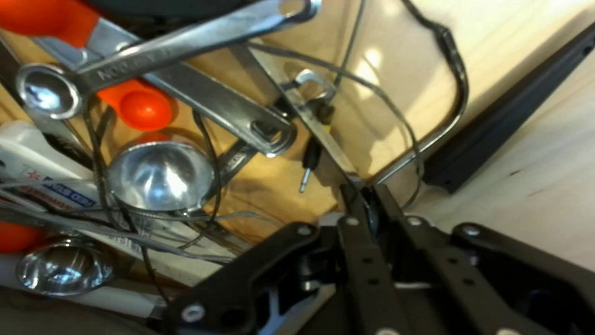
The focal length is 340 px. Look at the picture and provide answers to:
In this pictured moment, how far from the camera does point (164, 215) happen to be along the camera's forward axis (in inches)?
6.10

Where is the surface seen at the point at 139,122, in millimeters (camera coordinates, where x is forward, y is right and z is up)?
(126, -59, 17)

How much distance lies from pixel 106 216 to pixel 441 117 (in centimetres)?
15.4

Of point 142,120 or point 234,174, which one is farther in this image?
point 234,174

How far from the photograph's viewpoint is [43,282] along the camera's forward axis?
17.7 cm

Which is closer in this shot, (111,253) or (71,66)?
(71,66)

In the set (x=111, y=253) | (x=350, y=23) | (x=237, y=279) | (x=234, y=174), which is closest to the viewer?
(x=237, y=279)

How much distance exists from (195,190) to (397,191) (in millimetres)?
101

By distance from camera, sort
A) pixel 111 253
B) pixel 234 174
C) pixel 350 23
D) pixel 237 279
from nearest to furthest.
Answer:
pixel 237 279 → pixel 350 23 → pixel 234 174 → pixel 111 253

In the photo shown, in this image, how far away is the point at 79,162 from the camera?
0.143 meters

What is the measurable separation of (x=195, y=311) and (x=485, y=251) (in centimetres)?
9.1

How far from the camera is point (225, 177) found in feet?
0.498

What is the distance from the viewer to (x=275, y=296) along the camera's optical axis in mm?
105

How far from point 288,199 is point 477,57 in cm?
10.5

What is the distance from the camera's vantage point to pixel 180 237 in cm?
17.0

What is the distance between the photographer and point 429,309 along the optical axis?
0.088 meters

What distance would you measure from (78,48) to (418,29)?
114 mm

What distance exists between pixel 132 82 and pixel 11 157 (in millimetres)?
61

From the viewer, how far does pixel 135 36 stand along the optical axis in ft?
0.346

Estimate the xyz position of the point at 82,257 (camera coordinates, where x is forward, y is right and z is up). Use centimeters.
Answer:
(18.0, -11.5, -4.7)

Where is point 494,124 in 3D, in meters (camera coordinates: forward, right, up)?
(0.146, 0.083, 0.019)

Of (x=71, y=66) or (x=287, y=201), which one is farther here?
(x=287, y=201)

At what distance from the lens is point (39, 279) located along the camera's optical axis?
17.6cm
